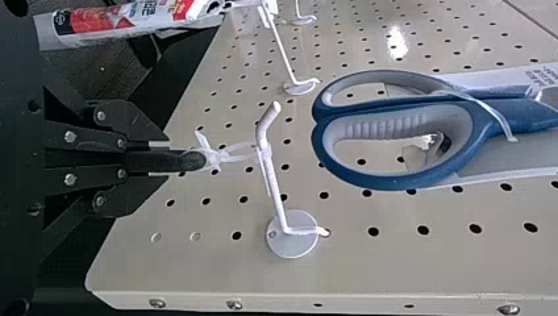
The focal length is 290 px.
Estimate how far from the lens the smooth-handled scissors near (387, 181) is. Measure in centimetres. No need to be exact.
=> Depth: 10 centimetres.
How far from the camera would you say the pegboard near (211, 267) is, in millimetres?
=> Somewhere near 177 millimetres.
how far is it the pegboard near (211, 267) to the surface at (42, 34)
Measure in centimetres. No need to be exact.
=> About 27 centimetres, straight-line.
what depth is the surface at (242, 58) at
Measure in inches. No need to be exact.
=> Around 15 inches.
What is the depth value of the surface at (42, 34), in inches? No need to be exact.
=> The depth is 10 inches.
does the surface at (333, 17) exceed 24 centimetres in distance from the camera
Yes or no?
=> Yes
